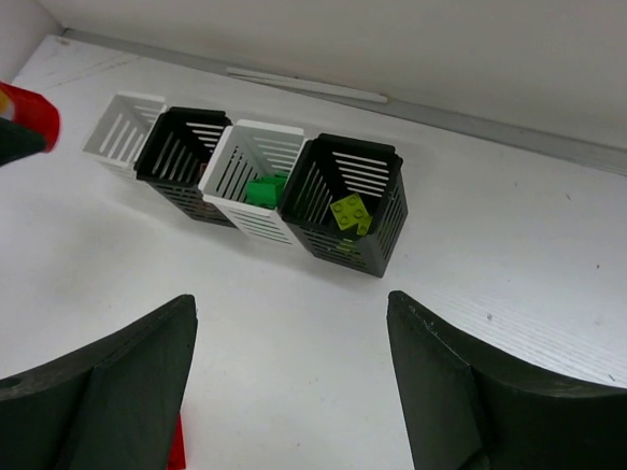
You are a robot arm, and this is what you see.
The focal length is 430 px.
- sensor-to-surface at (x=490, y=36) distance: 374 millimeters
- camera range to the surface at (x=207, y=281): 465 millimeters
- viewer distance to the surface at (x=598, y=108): 388 millimeters
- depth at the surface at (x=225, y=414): 402 millimeters
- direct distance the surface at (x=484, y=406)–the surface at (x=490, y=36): 386 millimeters
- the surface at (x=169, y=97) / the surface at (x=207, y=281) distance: 290 millimeters
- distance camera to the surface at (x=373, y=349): 389 millimeters
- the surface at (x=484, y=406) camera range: 70 millimeters
